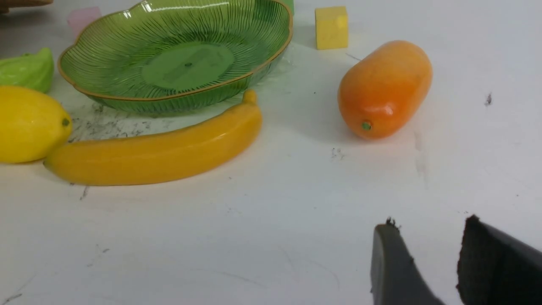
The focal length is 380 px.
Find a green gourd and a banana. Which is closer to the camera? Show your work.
Green gourd: pixel (27, 70), depth ≈ 39.9 cm
Banana: pixel (159, 158), depth ≈ 29.2 cm
Compare the depths: 29.2 < 39.9
Closer: banana
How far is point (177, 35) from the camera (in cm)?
49.2
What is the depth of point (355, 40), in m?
0.454
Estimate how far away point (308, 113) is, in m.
0.360
